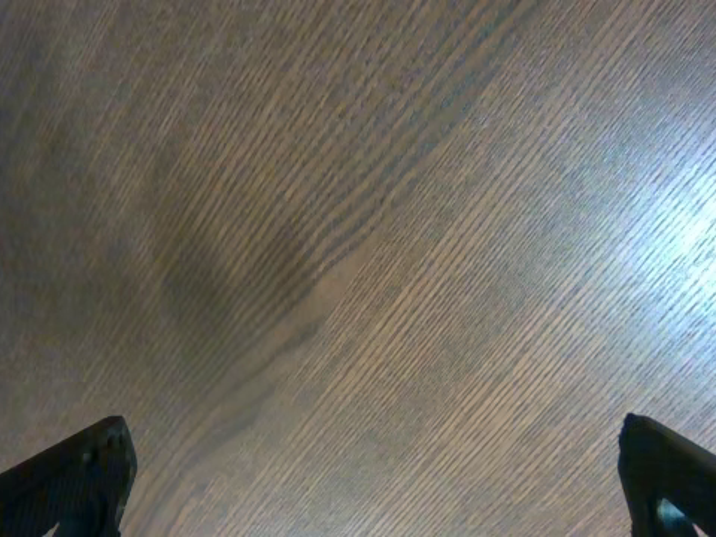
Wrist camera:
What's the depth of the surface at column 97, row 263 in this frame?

about 20.8 cm

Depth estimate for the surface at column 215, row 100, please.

about 18.8 cm

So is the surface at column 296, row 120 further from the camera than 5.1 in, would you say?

yes

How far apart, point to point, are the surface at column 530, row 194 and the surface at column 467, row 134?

about 3.3 cm

